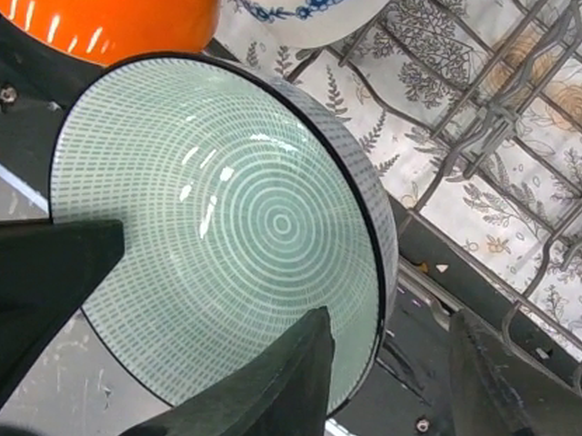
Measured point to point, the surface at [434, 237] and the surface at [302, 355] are 0.29 m apart.
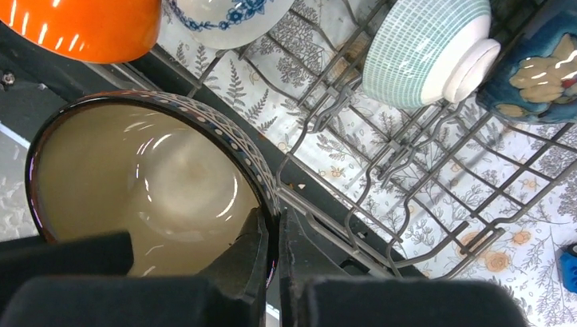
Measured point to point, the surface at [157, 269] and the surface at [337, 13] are 0.26 m apart.
